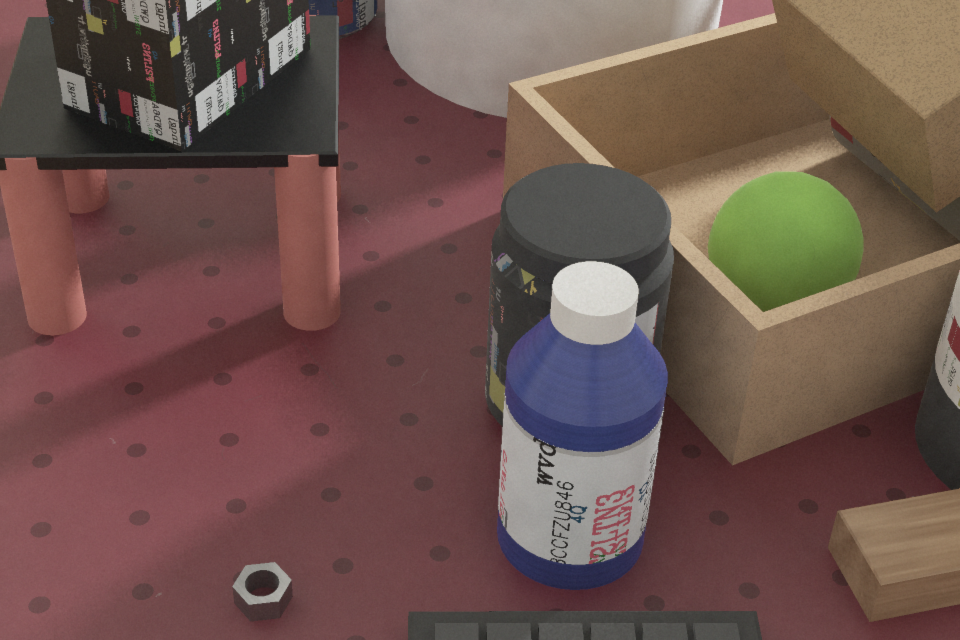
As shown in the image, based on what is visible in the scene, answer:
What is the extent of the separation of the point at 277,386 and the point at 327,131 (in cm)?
11.4

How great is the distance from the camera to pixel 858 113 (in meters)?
0.727

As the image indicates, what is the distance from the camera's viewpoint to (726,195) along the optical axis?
0.804m

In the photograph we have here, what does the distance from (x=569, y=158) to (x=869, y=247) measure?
0.168 meters

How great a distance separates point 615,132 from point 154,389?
265mm

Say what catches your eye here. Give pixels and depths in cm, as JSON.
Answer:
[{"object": "nut", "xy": [260, 580], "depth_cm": 60.0}]

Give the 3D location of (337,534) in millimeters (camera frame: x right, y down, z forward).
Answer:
(-57, 85, 624)

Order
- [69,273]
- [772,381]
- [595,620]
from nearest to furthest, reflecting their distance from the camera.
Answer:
[595,620], [772,381], [69,273]

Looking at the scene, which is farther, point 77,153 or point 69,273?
point 69,273

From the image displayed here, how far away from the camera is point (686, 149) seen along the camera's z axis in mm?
820

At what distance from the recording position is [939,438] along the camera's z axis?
651 mm

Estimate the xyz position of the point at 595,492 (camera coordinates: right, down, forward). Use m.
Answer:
(0.042, 0.063, 0.572)

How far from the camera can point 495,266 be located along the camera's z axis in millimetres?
624

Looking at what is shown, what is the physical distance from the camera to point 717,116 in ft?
2.679

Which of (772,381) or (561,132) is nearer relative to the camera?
(772,381)

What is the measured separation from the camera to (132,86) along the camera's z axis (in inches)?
25.38

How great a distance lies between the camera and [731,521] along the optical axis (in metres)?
0.637

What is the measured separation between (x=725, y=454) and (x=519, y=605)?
0.121 m
